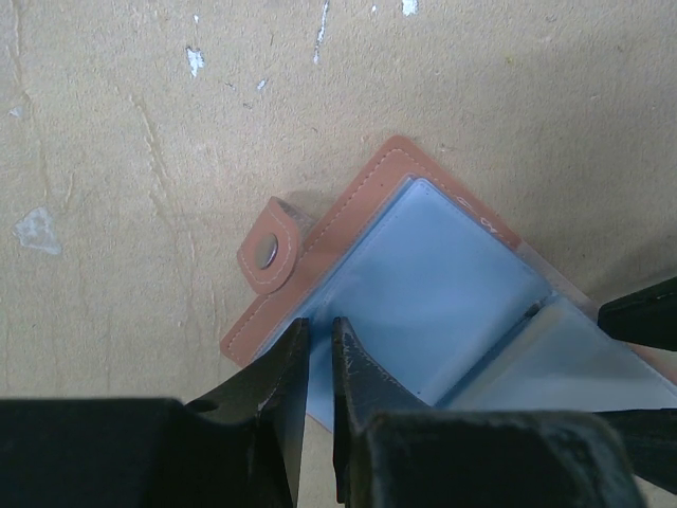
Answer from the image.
Looking through the camera, pixel 322,247 is about 14.5 centimeters away.
The estimated depth of pixel 97,430 from the camera is 3.2 centimeters.
distance from pixel 241,242 to pixel 526,163 is roughly 10.3 centimeters
Pixel 526,163 lies at roughly 14.0 centimeters from the camera.
The camera's distance to pixel 241,242 comes out to 14.8 centimeters.
